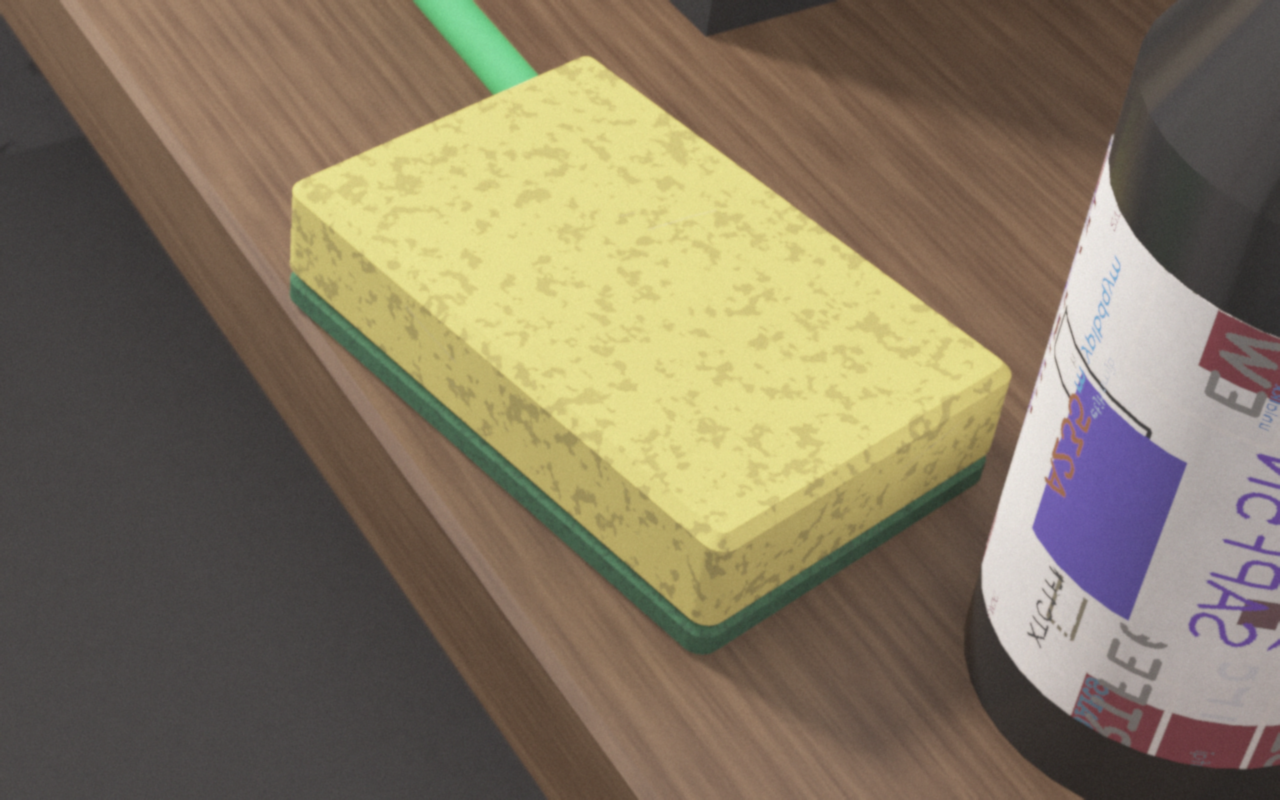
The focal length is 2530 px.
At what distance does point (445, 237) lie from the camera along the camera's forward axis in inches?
16.76

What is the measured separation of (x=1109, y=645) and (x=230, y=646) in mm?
1128

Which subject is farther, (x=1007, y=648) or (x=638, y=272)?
(x=638, y=272)

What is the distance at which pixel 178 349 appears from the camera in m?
1.62

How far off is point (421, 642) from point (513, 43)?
982 millimetres

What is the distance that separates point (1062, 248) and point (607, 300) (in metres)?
0.11

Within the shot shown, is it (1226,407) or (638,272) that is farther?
(638,272)

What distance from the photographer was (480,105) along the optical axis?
1.489 ft

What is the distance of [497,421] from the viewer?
16.26 inches

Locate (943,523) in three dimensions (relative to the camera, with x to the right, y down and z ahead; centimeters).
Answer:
(5.1, 2.1, 42.8)

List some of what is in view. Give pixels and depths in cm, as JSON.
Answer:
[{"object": "sponge", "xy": [645, 346], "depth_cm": 41.1}]

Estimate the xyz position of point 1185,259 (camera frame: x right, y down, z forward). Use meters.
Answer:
(0.070, -0.018, 0.326)

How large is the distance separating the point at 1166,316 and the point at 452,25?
21.3cm

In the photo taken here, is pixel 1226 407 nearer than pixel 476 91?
Yes

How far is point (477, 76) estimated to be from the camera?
50.2 cm

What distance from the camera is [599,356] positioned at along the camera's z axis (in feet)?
1.34

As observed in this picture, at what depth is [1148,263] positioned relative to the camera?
33.2 cm

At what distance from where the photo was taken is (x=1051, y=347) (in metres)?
0.37
